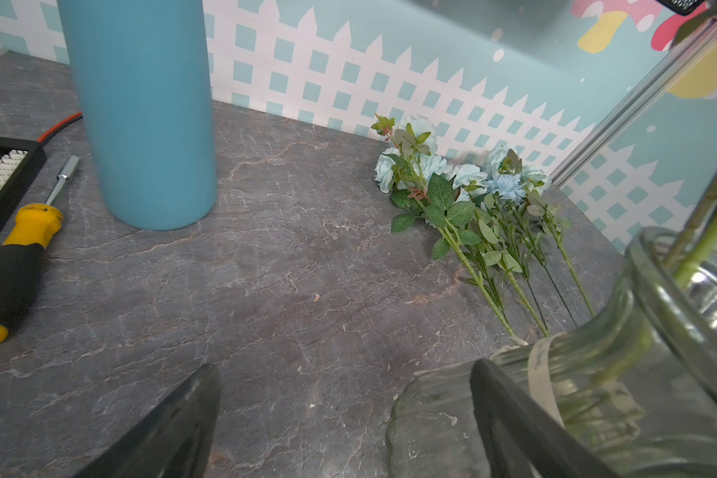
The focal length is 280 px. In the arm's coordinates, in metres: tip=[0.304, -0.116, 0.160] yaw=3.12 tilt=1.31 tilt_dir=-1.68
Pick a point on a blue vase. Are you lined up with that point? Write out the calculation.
Blue vase: at (134, 23)
Going straight down, the gripper lands at: (274, 461)
Error right in the image ≈ -0.138 m
Error up in the image ≈ 0.156 m
Image right, in the arm's axes = (cos(yaw), sin(yaw)) = (cos(3.12), sin(3.12)) = (-1.000, 0.022)
Image up, in the arm's axes = (-sin(yaw), cos(yaw)) = (-0.022, -1.000)
Move = error right · image right + error up · image up = -0.138 · (-1.000, 0.022) + 0.156 · (-0.022, -1.000) = (0.135, -0.159) m
New position = tip + move = (0.304, -0.116) + (0.135, -0.159) = (0.439, -0.275) m
Length of the move = √(0.135² + (-0.159)²) = 0.209 m
Lined up (within 0.02 m)? 0.209 ≥ 0.02, so no
